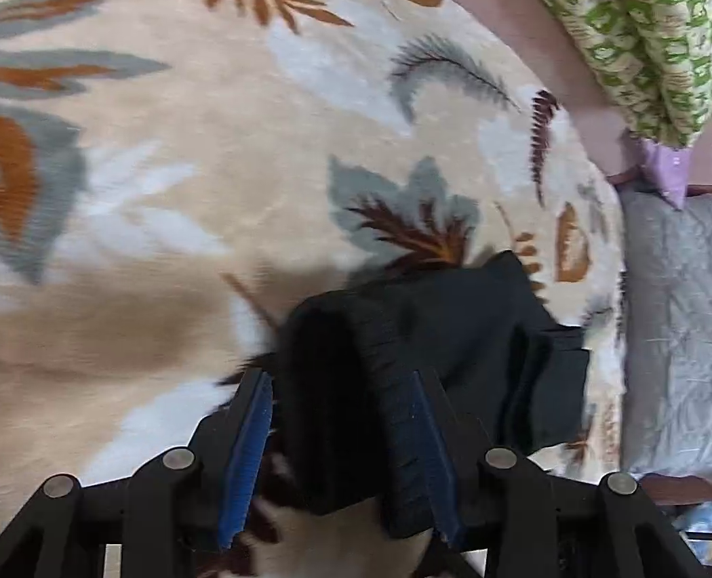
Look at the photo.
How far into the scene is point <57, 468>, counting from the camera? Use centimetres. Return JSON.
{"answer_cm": 10.4}

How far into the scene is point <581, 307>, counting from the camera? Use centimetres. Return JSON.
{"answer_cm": 49.7}

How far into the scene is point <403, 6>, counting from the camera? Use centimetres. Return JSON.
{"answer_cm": 29.6}

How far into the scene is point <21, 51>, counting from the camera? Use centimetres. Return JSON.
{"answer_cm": 10.2}

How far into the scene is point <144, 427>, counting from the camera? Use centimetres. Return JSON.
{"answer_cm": 13.0}

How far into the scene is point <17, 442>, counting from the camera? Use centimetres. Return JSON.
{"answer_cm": 9.6}

